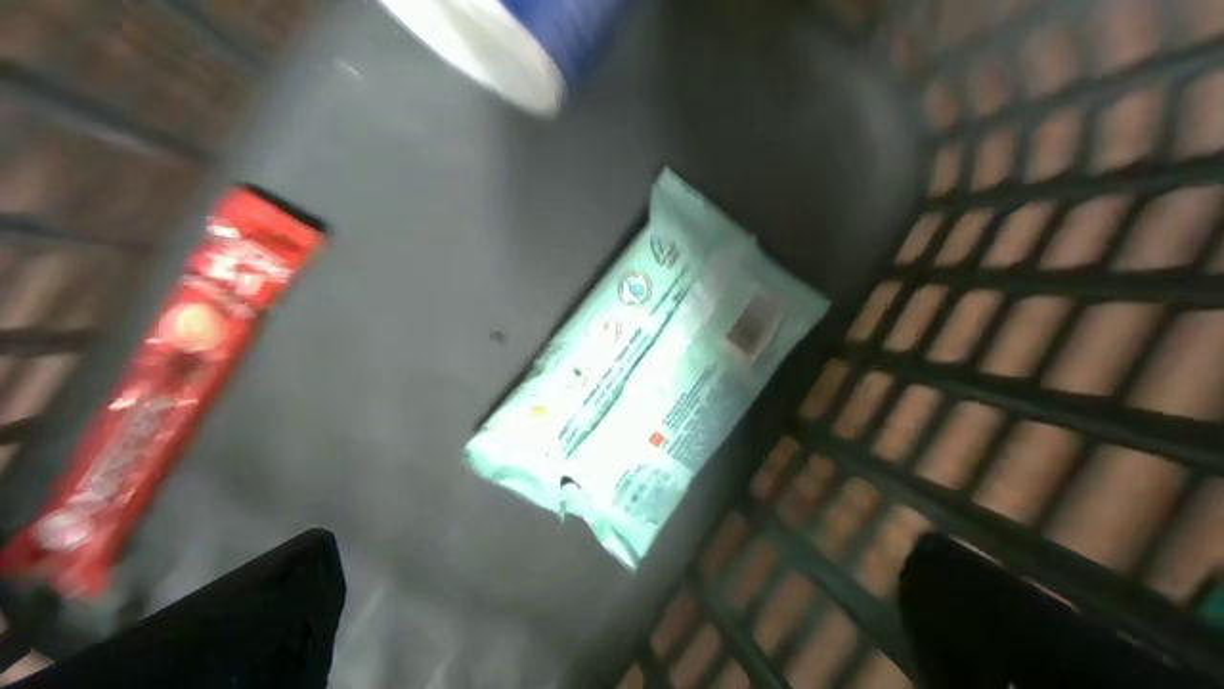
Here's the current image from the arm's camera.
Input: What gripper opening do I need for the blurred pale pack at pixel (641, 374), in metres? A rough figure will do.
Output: A grasp on the blurred pale pack at pixel (641, 374) requires a jaw opening of about 0.08 metres.
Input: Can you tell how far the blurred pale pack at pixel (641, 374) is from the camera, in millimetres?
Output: The blurred pale pack at pixel (641, 374) lies at roughly 238 millimetres from the camera.
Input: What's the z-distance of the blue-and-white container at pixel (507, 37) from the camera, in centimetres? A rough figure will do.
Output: Seen from the camera, the blue-and-white container at pixel (507, 37) lies at a depth of 19 centimetres.
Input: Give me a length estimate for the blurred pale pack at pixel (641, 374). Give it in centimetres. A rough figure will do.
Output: A ruler laid along the blurred pale pack at pixel (641, 374) would read about 14 centimetres.
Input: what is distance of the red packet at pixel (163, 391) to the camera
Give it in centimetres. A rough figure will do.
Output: From the viewpoint of this photo, the red packet at pixel (163, 391) is 23 centimetres away.
